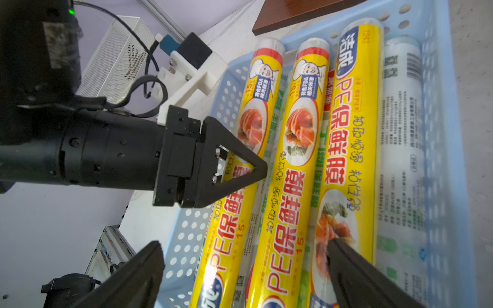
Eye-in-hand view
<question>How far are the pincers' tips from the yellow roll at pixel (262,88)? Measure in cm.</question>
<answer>Looks like 16.5 centimeters.</answer>
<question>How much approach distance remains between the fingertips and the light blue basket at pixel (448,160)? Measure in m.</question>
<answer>0.025 meters along the approach axis.</answer>
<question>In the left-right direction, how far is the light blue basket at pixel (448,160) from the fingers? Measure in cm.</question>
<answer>Maybe 11.7 centimeters right.</answer>
